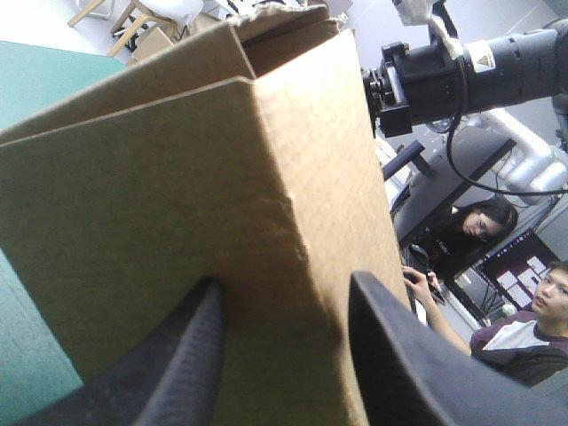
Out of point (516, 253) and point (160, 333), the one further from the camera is point (516, 253).
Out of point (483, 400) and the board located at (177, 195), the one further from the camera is the board located at (177, 195).
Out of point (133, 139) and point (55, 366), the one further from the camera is point (55, 366).
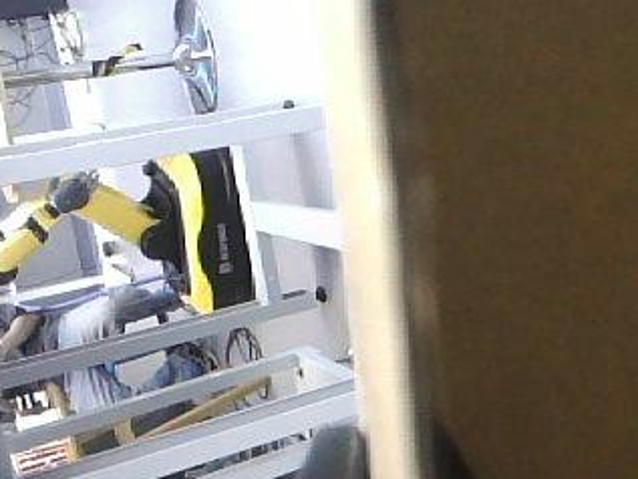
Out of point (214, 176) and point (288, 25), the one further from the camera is point (214, 176).
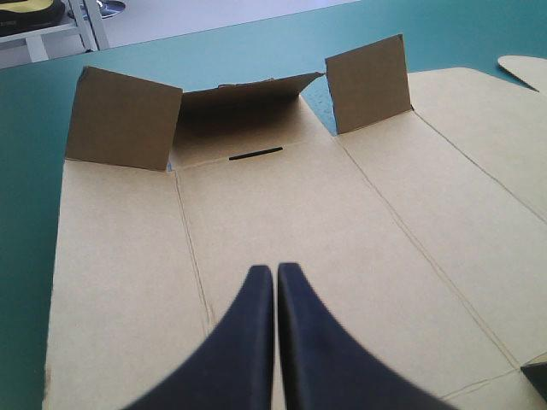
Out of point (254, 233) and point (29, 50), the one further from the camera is point (29, 50).
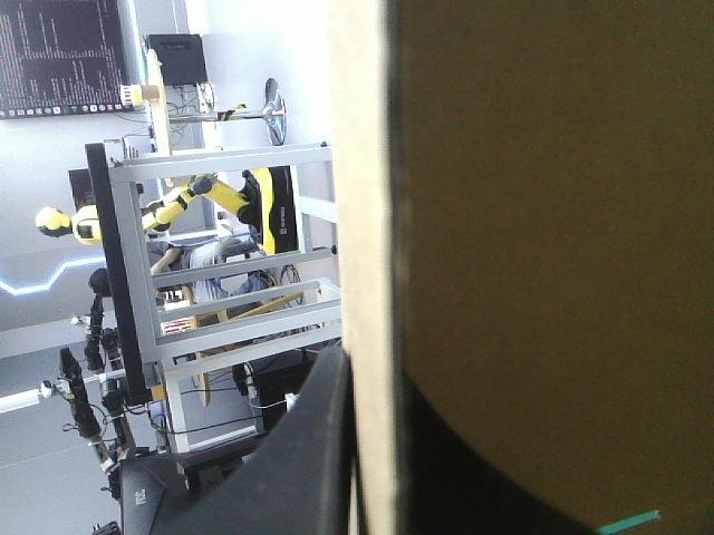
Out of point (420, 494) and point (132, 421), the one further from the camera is point (132, 421).
